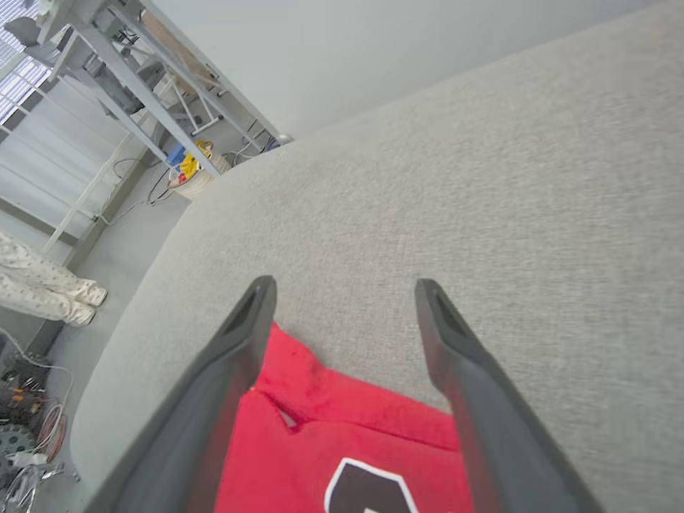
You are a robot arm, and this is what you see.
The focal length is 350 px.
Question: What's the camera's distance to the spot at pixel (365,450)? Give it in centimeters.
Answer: 16.7 cm

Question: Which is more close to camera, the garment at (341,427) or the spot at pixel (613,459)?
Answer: the spot at pixel (613,459)

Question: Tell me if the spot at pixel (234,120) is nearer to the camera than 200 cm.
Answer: yes

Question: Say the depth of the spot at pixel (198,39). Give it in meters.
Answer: 0.668 m

